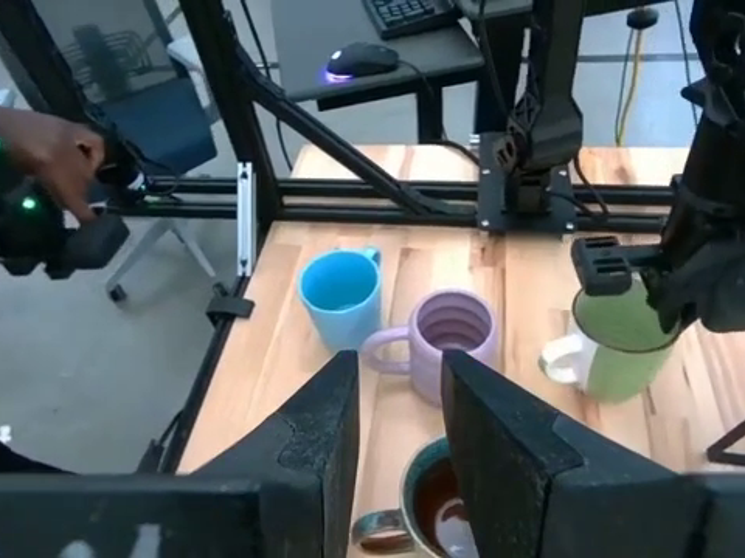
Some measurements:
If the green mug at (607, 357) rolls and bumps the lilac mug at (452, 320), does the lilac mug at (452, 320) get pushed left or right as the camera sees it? left
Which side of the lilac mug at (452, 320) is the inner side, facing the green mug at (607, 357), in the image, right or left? right
